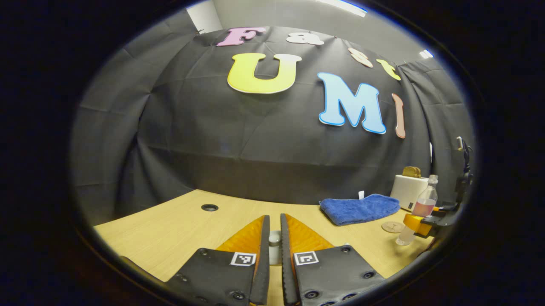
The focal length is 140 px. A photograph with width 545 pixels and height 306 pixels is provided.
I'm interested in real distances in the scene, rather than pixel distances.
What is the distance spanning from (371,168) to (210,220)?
69.3cm

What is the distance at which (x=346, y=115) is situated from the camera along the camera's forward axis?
519mm

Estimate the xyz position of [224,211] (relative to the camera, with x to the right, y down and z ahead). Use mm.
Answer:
(-162, 213, 401)

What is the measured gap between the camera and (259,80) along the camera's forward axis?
0.52m

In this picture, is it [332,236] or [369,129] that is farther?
[369,129]

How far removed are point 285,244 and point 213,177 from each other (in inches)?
21.01

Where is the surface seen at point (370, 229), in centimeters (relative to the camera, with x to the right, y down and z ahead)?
(30.9, 26.3, 28.4)

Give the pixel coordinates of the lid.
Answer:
(275, 237)

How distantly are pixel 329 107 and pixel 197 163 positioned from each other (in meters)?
0.64

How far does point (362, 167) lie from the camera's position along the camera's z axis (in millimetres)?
521

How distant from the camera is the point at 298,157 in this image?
0.53 m

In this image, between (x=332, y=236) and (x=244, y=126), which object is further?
(x=244, y=126)

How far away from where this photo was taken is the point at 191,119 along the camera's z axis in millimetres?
509

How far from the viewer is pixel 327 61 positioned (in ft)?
1.74

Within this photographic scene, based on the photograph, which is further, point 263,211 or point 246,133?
point 246,133

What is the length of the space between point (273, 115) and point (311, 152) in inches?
9.05

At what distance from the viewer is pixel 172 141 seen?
0.51m

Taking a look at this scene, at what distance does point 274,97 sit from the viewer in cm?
52.8
